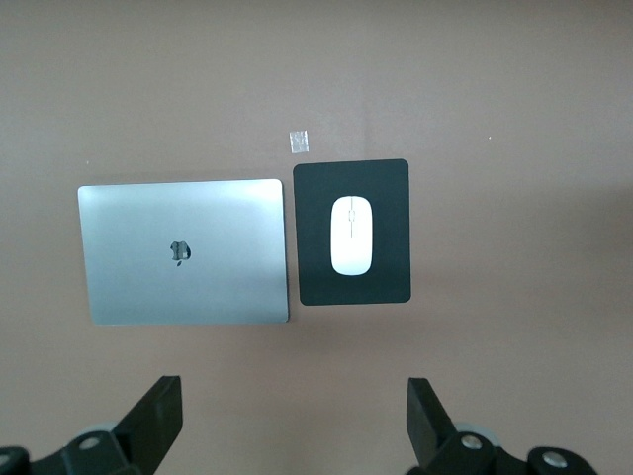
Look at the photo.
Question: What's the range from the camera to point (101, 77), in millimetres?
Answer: approximately 544 millimetres

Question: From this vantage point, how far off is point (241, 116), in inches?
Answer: approximately 21.3 inches

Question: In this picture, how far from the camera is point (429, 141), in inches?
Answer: approximately 21.0 inches

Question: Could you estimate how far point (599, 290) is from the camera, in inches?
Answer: approximately 21.5 inches

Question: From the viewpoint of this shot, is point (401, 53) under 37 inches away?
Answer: yes

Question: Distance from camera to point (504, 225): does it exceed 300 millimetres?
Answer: yes

